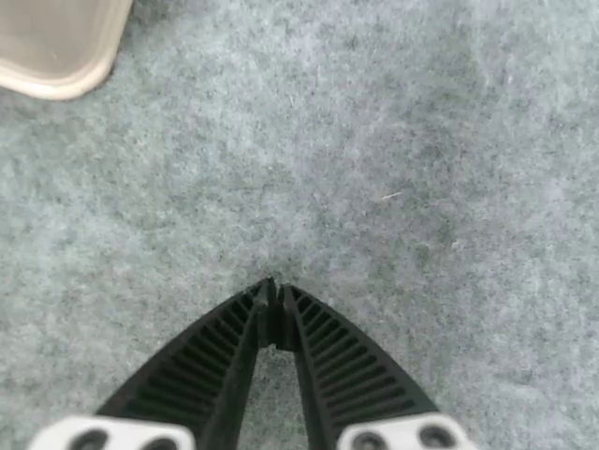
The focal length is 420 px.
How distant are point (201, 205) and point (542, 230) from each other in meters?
0.131

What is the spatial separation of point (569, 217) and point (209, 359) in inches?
5.99

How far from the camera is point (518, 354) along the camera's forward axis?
0.527ft

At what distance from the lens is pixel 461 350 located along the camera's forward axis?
6.14 inches

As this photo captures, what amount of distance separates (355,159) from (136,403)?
0.107 meters

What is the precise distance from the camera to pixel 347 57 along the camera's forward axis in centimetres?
15.6

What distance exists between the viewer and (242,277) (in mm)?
142

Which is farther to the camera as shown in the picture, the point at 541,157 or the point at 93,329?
the point at 541,157

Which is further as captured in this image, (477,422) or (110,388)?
(477,422)

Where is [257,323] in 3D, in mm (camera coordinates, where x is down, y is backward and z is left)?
(27, -115, 14)

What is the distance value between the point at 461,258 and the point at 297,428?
84 millimetres

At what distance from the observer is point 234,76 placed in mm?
148

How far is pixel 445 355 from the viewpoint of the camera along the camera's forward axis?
0.507ft

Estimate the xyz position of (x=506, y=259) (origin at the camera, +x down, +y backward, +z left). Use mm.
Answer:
(13, -163, -76)

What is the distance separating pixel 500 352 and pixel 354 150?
0.307 feet

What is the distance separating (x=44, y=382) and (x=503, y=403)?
6.16 inches

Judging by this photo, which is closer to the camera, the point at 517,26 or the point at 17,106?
the point at 17,106

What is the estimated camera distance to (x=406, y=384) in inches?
3.42

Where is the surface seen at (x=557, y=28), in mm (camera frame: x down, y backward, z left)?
(-80, -173, -102)

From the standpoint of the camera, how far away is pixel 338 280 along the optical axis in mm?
149

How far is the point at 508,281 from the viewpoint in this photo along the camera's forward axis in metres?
0.162
